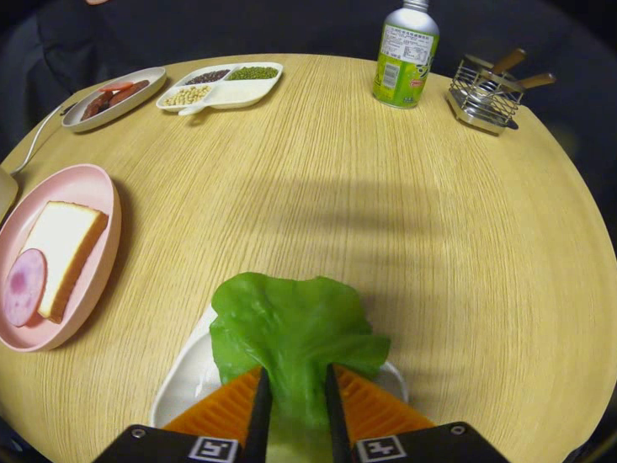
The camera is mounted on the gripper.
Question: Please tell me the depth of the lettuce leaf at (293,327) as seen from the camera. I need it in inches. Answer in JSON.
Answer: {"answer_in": 5.4}

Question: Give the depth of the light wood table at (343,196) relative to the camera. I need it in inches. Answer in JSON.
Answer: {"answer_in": 8.6}

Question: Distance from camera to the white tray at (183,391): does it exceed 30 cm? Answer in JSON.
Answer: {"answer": false}

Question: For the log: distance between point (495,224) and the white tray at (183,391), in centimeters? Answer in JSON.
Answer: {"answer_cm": 28.6}

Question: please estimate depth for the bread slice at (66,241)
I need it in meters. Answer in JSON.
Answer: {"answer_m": 0.166}

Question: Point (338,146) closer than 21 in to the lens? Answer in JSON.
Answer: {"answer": true}

